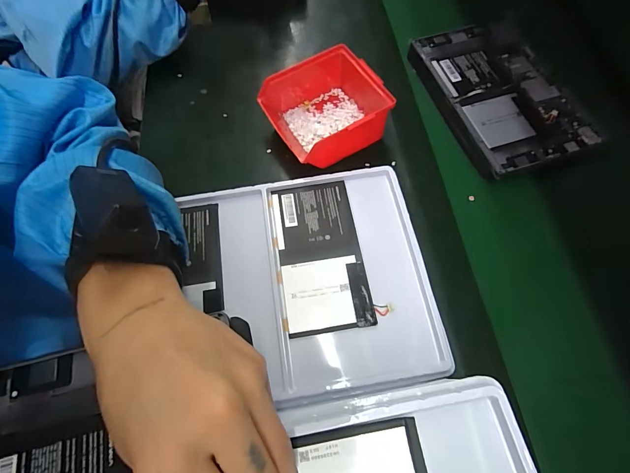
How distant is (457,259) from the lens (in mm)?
385

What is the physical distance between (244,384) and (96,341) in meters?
0.088

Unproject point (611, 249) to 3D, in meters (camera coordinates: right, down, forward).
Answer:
(0.428, 0.019, 0.486)

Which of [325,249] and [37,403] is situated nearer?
[37,403]

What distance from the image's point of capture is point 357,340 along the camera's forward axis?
13.61 inches

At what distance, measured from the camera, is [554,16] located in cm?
63.9

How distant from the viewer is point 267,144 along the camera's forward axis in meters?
0.453

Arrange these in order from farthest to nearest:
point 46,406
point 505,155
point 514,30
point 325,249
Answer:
point 514,30, point 505,155, point 325,249, point 46,406

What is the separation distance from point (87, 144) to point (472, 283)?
387 mm

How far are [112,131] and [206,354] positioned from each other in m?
0.219

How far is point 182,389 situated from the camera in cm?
14.2

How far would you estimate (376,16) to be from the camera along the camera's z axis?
54.1 centimetres

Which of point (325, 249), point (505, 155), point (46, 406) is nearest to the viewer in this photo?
point (46, 406)

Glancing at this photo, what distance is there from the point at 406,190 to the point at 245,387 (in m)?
0.333

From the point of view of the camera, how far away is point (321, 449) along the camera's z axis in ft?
0.721

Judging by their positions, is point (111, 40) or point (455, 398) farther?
point (111, 40)

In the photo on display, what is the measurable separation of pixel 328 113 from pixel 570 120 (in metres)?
0.323

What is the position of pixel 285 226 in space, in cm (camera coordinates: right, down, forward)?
(-3.5, -1.1, 39.4)

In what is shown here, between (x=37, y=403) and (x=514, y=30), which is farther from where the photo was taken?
(x=514, y=30)

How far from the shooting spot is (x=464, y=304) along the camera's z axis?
36.5 cm

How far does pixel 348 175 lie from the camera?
1.359 ft

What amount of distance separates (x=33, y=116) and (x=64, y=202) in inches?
2.69

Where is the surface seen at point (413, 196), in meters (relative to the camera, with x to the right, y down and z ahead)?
(0.123, -0.050, 0.422)
